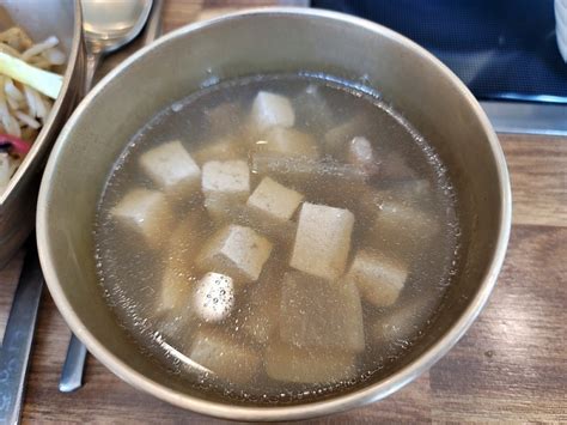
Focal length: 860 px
What's the camera's distance to the white radish cube seen at (308, 364)? Reply in plain English.
Answer:
The camera is 28 centimeters from the white radish cube seen at (308, 364).
How big is the white radish cube seen at (308, 364) along its longest side? Reply in plain English.
Answer:
I make the white radish cube seen at (308, 364) about 3 centimeters.
